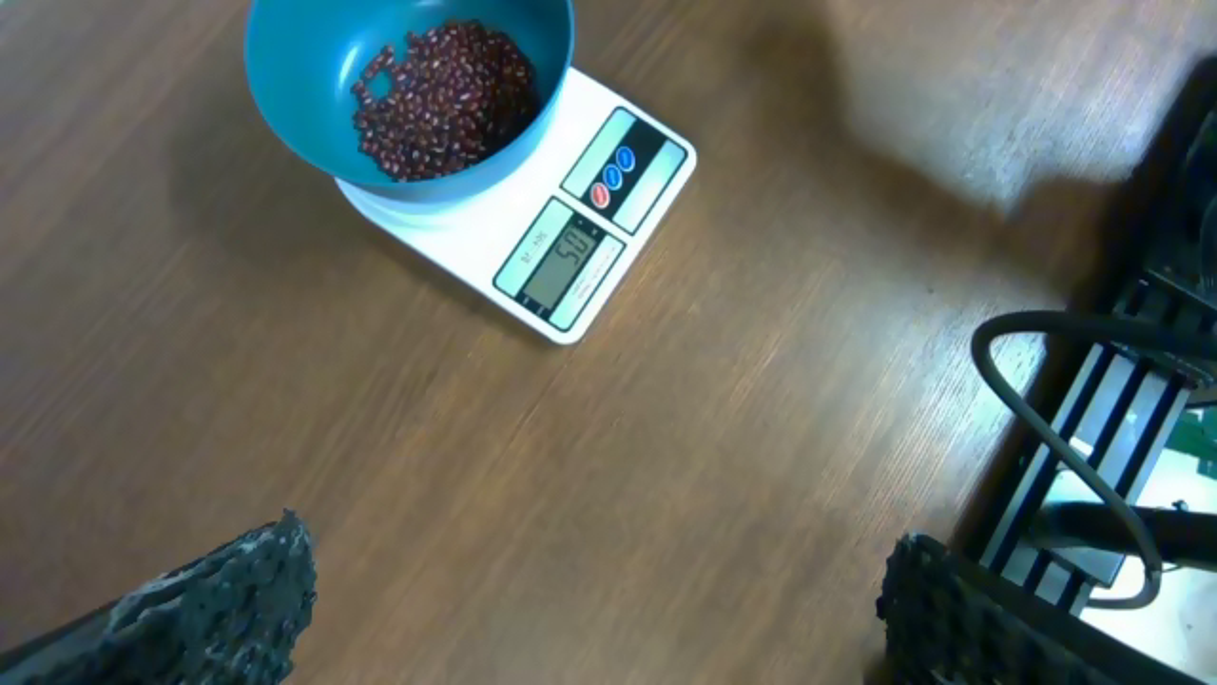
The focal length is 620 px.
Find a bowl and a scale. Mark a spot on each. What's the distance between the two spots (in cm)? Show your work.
Bowl: at (314, 39), depth ≈ 35.0 cm
Scale: at (539, 240), depth ≈ 37.8 cm
Offset in the image plane ≈ 16.7 cm
Depth offset = 37.8 - 35.0 = 2.8 cm
Distance = √(offset in the image plane² + depth offset²) = √(16.7² + 2.8²) = 16.9 cm
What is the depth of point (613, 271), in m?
0.380
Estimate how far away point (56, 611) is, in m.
0.360
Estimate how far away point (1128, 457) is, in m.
0.356
